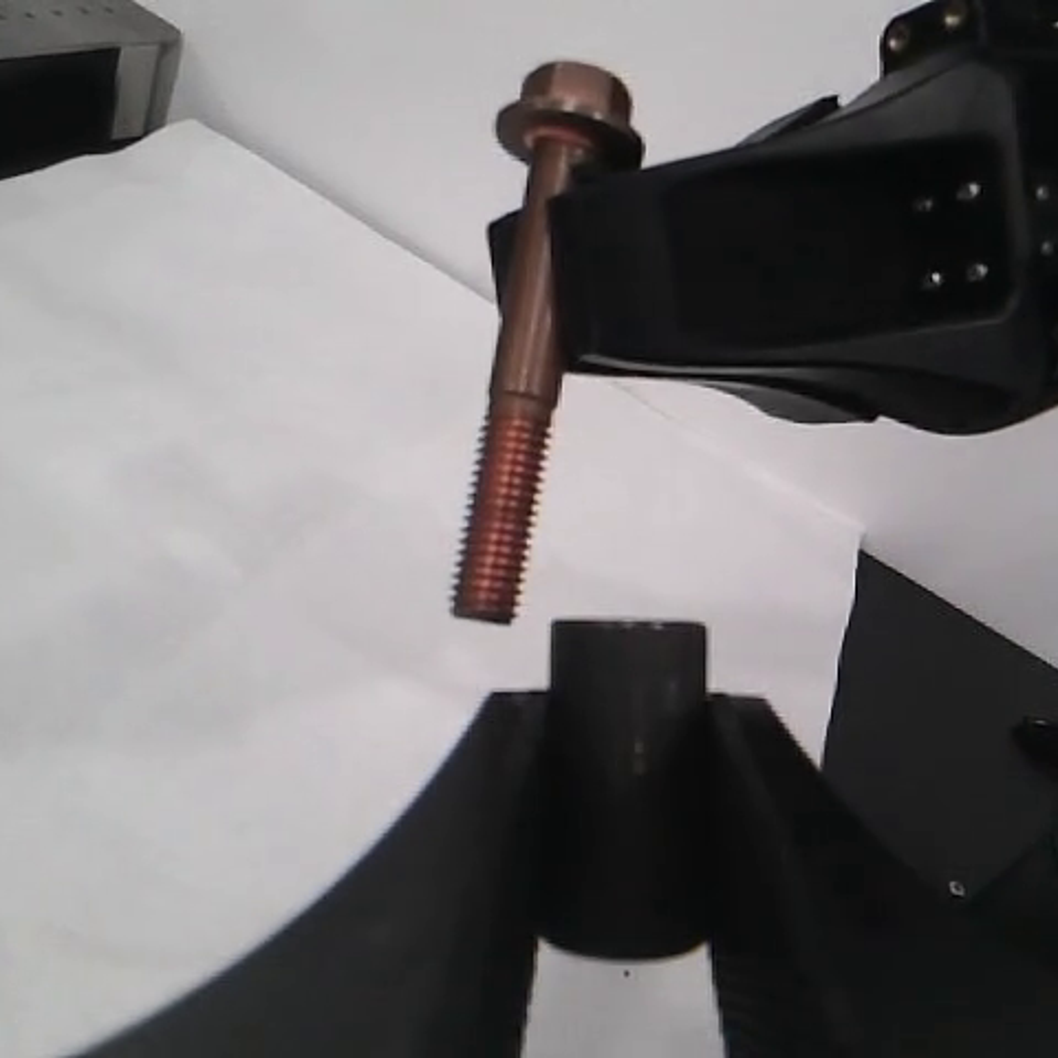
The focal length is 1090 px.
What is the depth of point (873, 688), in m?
0.642
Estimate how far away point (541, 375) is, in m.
0.139
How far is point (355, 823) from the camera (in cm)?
42.3
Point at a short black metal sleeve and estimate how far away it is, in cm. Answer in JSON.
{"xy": [629, 807], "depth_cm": 10.5}
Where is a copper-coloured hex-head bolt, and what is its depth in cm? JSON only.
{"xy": [510, 417], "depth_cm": 13.6}
